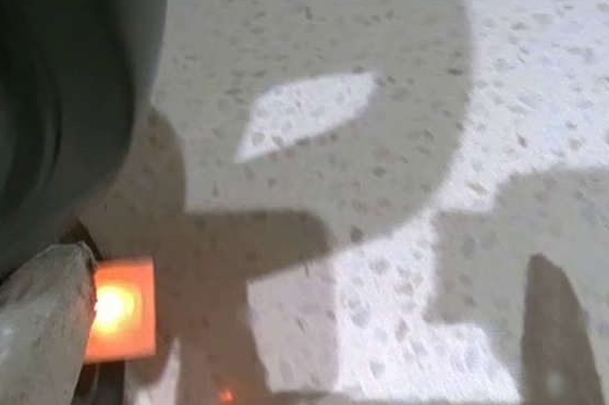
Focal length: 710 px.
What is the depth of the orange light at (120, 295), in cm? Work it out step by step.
Real size ~ 1.9 cm
Edge pixels: (120, 260), (120, 360)
Size in pixels = 360 - 260 = 100 px
Depth = focal length * real size / size in pixels = 710 * 1.9 / 100 = 13.5 cm
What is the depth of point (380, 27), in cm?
18.9
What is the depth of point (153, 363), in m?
0.170
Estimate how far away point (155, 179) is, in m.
0.185
